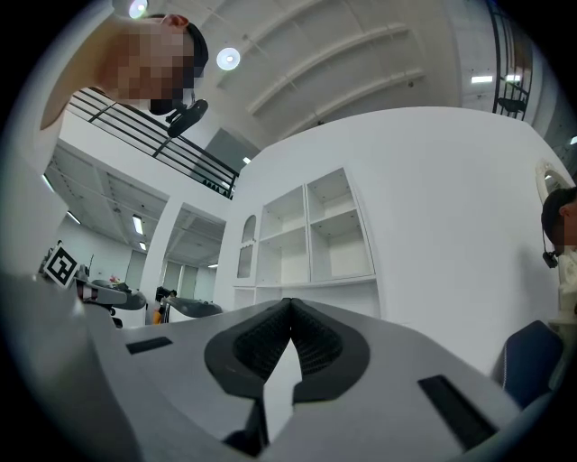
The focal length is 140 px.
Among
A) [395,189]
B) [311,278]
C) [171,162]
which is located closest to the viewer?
[311,278]

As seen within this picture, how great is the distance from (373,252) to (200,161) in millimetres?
3208

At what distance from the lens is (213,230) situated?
275.0 centimetres

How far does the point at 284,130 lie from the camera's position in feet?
14.848

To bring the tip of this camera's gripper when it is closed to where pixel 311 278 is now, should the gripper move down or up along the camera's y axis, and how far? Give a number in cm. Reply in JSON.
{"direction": "down", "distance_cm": 16.5}

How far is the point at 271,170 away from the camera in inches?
73.62

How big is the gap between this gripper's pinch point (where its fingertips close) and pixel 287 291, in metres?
0.951

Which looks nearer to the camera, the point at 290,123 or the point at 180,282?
the point at 290,123

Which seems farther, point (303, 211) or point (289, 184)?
point (289, 184)

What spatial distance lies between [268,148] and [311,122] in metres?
3.267

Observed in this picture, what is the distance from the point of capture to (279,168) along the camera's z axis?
5.690ft

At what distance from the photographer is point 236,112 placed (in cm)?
341.7

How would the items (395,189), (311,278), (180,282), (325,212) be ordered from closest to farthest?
(311,278) → (395,189) → (325,212) → (180,282)

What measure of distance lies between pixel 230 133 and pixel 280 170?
2.939 m

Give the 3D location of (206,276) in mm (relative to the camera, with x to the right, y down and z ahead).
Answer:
(-4279, 2260, 6106)

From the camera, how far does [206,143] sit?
2.565 meters

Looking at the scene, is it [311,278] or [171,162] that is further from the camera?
[171,162]

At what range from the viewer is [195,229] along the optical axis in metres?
2.714

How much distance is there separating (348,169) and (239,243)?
3.294ft

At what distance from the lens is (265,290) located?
34.54 inches

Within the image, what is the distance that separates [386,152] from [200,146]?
3.475m

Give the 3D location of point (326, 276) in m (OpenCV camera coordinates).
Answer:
(0.204, 0.249, 0.730)

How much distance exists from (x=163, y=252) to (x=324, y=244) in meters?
1.915

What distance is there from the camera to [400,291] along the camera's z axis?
54.2 centimetres

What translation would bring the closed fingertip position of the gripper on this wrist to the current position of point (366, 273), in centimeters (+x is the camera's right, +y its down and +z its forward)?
(30.3, 11.0, 37.2)

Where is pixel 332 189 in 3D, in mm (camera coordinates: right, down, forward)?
(294, -302, 911)

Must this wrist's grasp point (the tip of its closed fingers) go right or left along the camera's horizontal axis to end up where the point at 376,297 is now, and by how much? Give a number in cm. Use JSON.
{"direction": "right", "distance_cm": 46.1}
